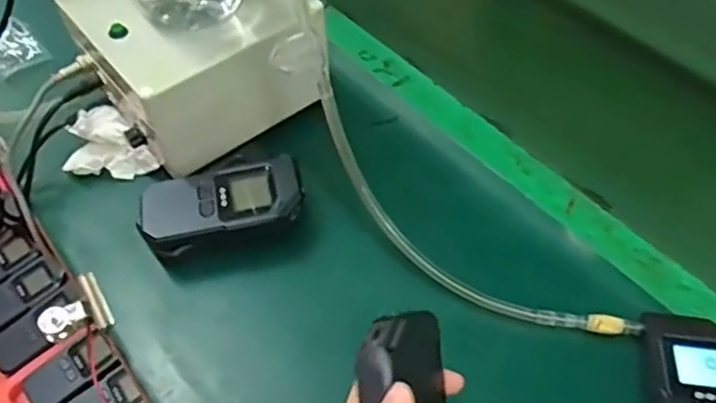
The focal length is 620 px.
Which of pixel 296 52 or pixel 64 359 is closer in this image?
pixel 296 52

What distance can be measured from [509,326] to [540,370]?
3.4cm

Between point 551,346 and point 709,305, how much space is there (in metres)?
0.11

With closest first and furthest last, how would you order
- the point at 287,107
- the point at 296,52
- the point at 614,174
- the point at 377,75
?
1. the point at 296,52
2. the point at 287,107
3. the point at 377,75
4. the point at 614,174

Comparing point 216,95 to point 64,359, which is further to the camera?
point 64,359

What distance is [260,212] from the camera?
444mm

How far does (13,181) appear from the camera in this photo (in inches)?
19.61

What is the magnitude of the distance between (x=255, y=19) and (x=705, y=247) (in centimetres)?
48.5

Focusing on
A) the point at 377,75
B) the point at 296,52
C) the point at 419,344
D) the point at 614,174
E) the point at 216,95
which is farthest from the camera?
the point at 614,174

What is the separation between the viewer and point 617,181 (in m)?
0.67

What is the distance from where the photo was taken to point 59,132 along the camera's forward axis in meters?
0.50

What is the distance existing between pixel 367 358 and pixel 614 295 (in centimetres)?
21.3

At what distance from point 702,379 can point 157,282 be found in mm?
369

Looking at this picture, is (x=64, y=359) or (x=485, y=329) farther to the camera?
(x=64, y=359)

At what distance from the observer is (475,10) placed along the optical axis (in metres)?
0.82

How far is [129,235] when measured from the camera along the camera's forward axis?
0.48 m

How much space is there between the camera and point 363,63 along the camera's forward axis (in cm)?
58.1

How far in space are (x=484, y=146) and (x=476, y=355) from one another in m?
0.18

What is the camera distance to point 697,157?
0.61 m

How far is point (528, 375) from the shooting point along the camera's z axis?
41.5 cm

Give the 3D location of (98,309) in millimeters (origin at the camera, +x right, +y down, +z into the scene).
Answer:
(-186, 78, 444)

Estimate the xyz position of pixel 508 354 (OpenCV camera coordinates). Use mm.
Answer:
(101, 102, 418)

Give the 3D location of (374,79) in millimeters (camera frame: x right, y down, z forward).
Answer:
(15, -111, 565)
